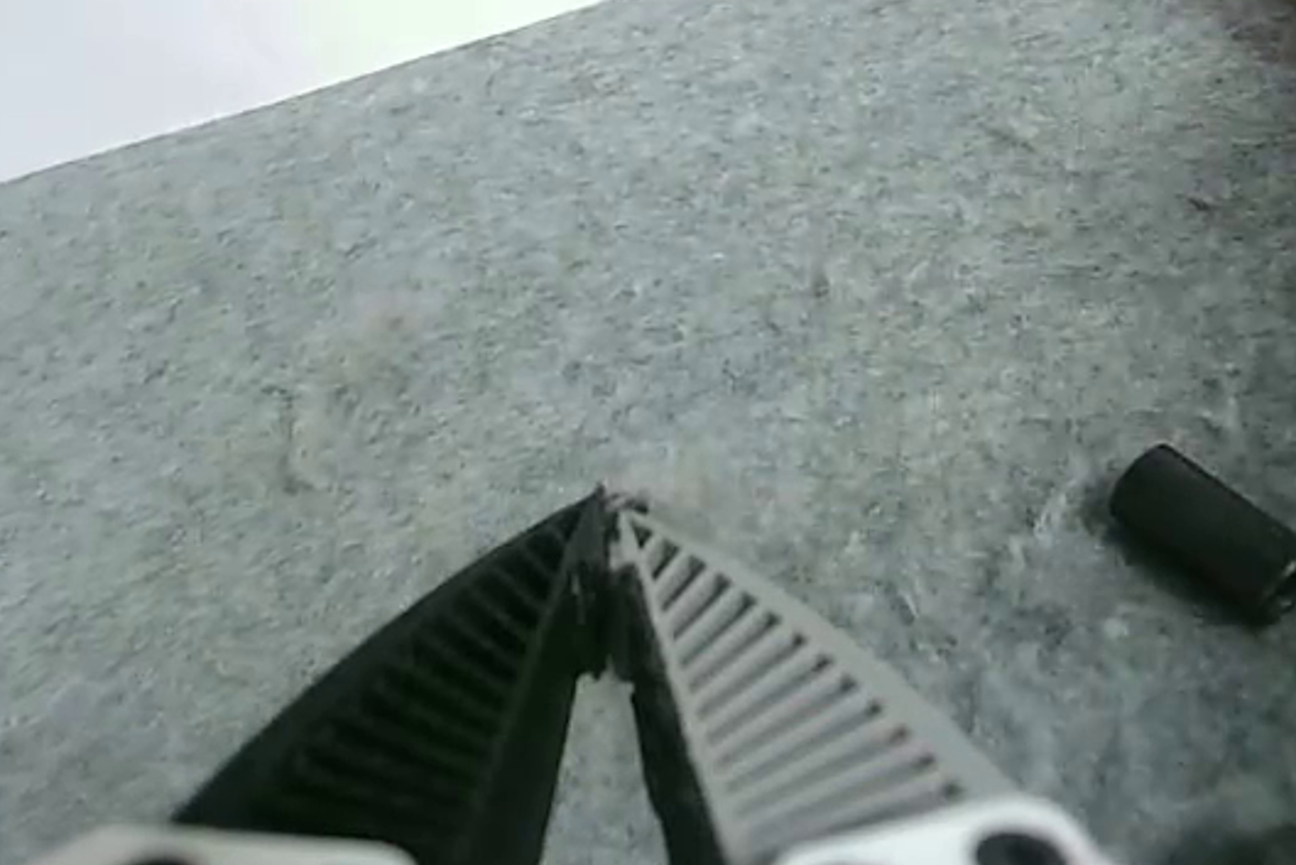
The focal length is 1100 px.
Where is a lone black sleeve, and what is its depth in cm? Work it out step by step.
Pixel: (1213, 530)
Edge pixels: (1182, 580), (1240, 495)
Apparent span = √((1240 - 1182)² + (580 - 495)²) = 103 px
Actual span ≈ 1.9 cm
Depth = focal length · actual span / apparent span = 1100 · 1.9 / 103 = 20.3 cm
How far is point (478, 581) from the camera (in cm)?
11.8
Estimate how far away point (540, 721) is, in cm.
10.2
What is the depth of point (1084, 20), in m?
0.35
